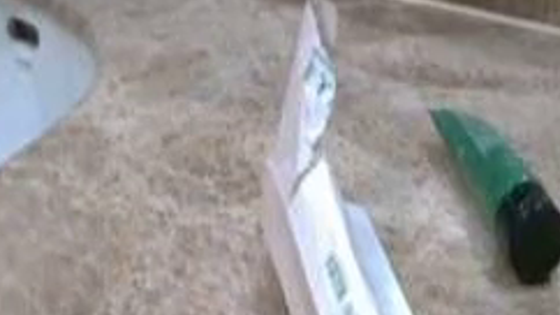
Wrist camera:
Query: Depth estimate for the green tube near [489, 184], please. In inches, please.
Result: 11.9 inches
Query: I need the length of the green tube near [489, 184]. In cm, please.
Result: 7.6 centimetres
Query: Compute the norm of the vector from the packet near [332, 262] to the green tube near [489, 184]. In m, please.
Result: 0.098 metres
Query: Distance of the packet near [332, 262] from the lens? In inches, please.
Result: 9.0 inches
